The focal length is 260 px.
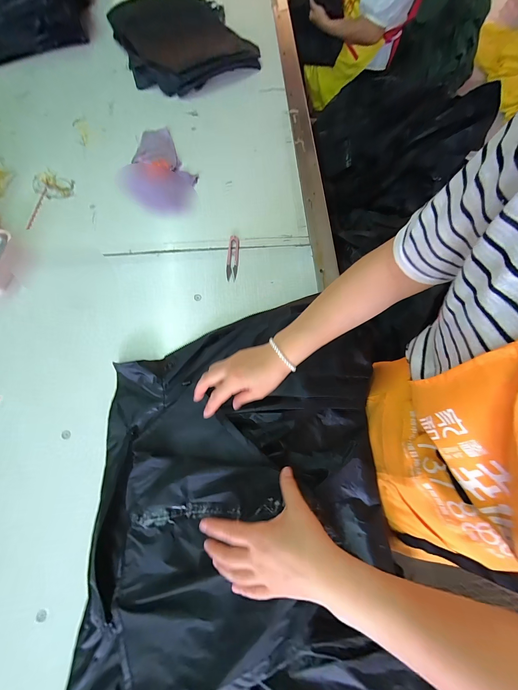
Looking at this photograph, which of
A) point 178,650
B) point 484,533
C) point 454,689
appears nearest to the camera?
point 454,689

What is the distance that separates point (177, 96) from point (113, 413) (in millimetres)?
782

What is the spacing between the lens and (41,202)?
1.895ft

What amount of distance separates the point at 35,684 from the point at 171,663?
0.191 m

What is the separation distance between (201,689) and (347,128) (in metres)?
1.619

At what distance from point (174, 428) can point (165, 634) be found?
0.849 ft

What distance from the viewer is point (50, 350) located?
47.5cm

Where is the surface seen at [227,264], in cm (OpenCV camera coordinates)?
(-6.4, -16.4, 53.2)

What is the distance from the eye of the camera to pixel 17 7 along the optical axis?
2.171 feet

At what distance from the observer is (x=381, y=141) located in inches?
42.72

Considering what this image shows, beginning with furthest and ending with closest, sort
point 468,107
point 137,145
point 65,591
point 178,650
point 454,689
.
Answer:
point 468,107 → point 137,145 → point 65,591 → point 178,650 → point 454,689

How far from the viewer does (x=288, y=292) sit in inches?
20.48

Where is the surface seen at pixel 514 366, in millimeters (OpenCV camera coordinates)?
(183, 16, 187)

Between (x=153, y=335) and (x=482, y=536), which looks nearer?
(x=482, y=536)

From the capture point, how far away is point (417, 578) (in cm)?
55.6

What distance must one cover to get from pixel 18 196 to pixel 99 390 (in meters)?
0.505

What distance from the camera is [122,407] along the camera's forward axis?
44.1 centimetres

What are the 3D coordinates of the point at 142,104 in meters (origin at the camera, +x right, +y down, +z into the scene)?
(-0.293, -0.603, 0.655)

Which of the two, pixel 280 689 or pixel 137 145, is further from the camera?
pixel 137 145

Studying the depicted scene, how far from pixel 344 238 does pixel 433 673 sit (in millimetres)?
850

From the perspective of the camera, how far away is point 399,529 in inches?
17.86

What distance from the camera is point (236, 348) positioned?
0.468 meters

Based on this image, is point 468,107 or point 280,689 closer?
point 280,689
